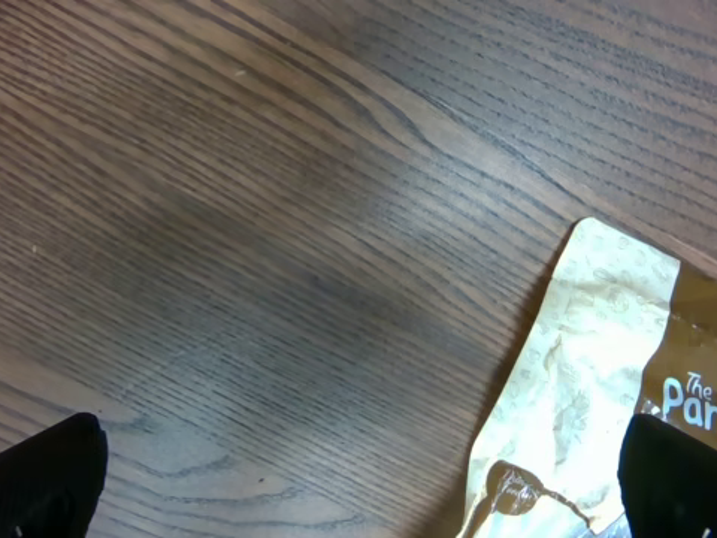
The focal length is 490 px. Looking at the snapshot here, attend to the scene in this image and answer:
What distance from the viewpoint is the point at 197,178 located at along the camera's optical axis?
18.0 cm

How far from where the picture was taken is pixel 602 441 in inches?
7.37

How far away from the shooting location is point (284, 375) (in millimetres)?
196

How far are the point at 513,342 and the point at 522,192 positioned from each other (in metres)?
0.060

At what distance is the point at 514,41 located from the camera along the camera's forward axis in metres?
0.172

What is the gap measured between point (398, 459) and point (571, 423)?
2.80 inches

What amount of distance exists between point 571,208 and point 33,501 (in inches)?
7.13

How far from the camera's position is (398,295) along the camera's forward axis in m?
0.190

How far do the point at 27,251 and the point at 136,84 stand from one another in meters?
0.078

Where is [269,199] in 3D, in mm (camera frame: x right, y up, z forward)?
(-33, 26, 182)

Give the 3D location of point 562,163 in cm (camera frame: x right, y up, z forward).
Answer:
(7.6, 3.9, 18.1)

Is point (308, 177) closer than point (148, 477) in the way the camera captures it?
Yes

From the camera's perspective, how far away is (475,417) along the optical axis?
7.90 inches

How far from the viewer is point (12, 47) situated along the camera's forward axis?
17.0cm

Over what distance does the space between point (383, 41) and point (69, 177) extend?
0.126 m

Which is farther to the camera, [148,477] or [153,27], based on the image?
[148,477]

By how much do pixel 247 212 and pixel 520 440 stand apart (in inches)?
5.56

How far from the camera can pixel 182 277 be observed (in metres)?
0.188

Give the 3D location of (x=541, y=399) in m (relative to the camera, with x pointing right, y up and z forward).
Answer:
(0.073, -0.052, 0.192)

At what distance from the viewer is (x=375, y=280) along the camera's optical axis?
0.620ft
